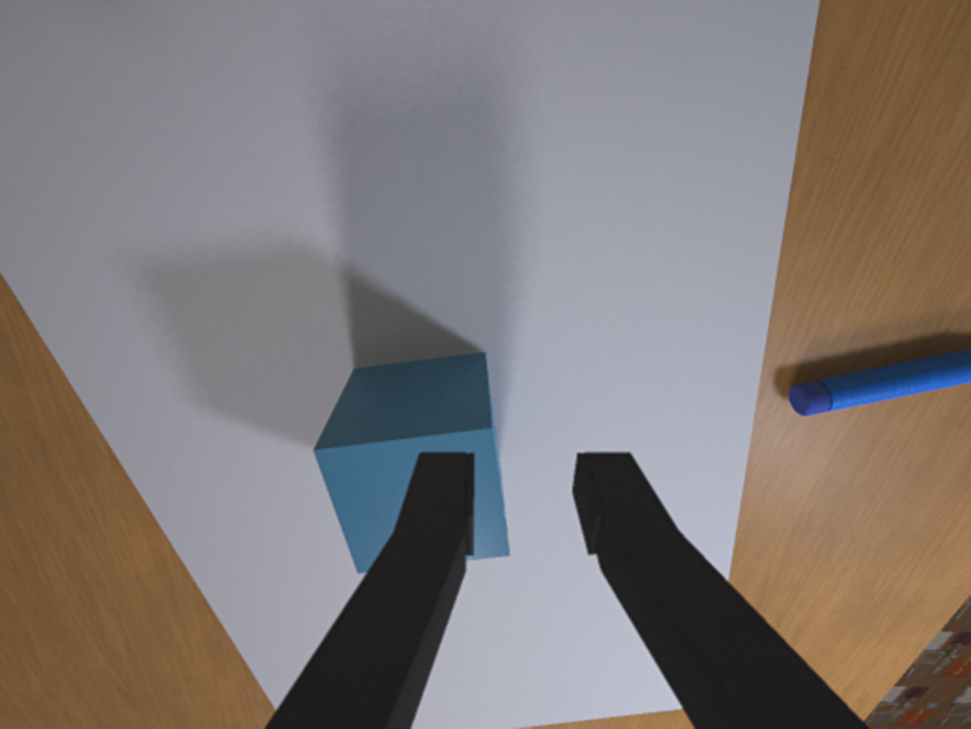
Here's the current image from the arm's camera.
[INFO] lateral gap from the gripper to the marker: Right by 17 cm.
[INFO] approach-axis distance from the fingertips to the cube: 5 cm.
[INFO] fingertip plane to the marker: 9 cm.
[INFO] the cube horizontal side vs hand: Left.
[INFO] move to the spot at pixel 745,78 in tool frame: Right by 8 cm, up by 8 cm, forward by 11 cm.
